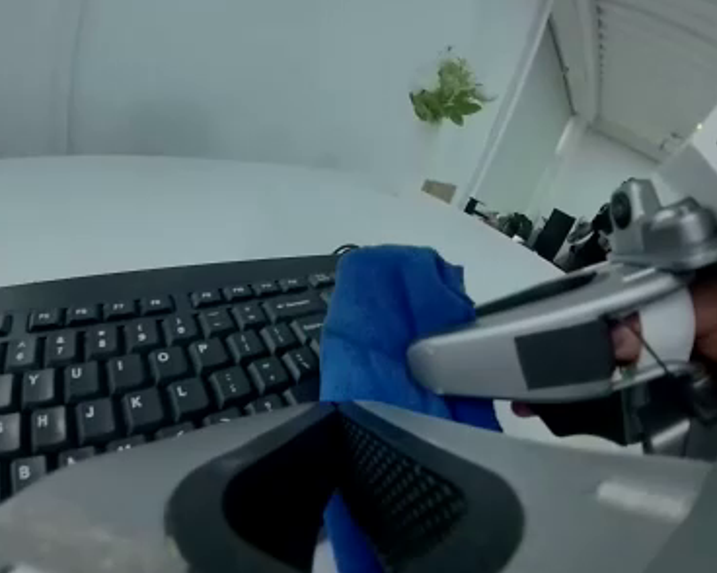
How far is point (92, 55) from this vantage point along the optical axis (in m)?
0.292

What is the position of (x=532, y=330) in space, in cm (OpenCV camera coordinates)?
(5.5, 1.5, 8.8)

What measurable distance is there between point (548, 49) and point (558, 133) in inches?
72.42

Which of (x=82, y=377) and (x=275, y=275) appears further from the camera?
(x=275, y=275)

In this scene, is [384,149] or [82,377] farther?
[384,149]

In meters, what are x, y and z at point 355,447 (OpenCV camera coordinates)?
(0.000, 0.055, 0.096)

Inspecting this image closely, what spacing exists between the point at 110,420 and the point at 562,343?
156 mm

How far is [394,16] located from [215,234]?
0.873 meters

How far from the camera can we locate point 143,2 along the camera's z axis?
29.2 cm

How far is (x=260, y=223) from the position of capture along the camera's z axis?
30.9 cm

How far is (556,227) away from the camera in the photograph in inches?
151.33

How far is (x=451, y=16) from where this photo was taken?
2.577ft

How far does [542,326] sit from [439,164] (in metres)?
1.431

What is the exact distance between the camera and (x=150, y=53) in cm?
36.2

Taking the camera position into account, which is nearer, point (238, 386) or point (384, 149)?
point (238, 386)

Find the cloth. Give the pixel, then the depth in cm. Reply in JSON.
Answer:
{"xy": [378, 322], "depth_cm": 11.8}

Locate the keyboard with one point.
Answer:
(26,388)

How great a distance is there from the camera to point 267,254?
263 mm

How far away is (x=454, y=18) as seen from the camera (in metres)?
0.803
